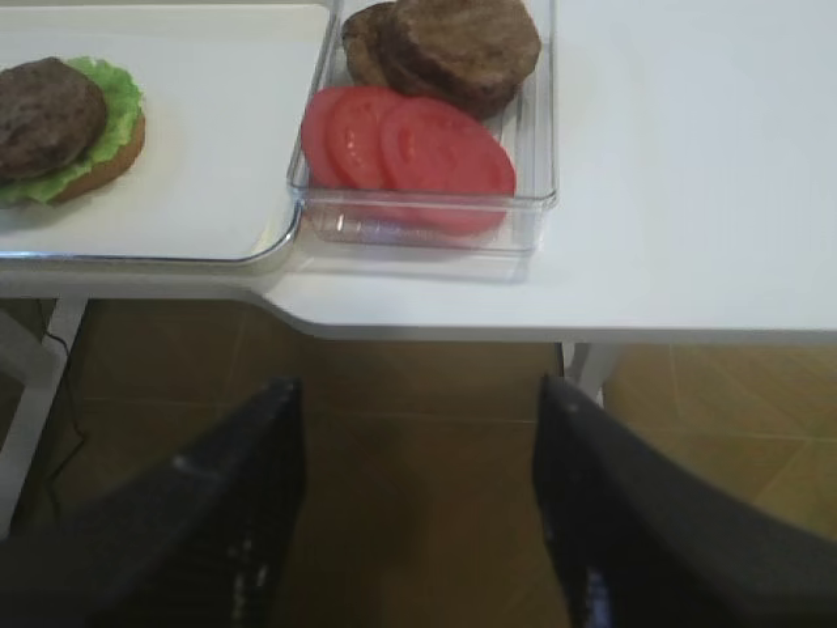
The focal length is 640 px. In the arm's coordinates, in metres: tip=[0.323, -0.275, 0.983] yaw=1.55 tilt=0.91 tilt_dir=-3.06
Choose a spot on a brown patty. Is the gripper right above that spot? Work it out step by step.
Brown patty: at (54, 111)
Where the gripper would land: (468, 555)
Error right in the picture ≈ -0.219 m
Error up in the picture ≈ 0.228 m
Picture right, in the arm's axes = (cos(yaw), sin(yaw)) = (cos(1.55), sin(1.55)) = (0.021, 1.000)
Picture up, in the arm's axes = (-sin(yaw), cos(yaw)) = (-1.000, 0.021)
Move = error right × picture right + error up × picture up = -0.219 × (0.021, 1.000) + 0.228 × (-1.000, 0.021) = (-0.233, -0.214) m
Goal = tip + move = (0.323, -0.275) + (-0.233, -0.214) = (0.090, -0.489) m
Distance to move = √((-0.233)² + (-0.214)²) = 0.316 m
Lined up (within 0.02 m)? 0.316 ≥ 0.02, so no
